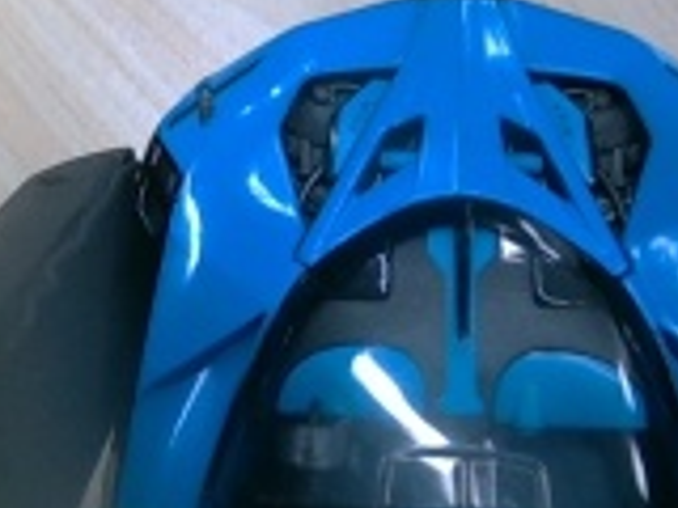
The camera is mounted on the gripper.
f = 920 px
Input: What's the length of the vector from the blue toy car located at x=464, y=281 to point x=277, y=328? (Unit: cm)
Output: 1.6 centimeters
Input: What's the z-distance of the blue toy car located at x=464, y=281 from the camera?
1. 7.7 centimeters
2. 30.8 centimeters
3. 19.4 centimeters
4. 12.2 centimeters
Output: 1.
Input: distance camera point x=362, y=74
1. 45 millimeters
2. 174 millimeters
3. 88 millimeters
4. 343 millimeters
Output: 3.
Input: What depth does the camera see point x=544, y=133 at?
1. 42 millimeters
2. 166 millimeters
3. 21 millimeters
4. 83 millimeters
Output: 4.
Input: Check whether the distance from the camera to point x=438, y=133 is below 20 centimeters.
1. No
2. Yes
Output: 2.
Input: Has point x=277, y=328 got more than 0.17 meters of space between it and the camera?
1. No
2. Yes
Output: 1.
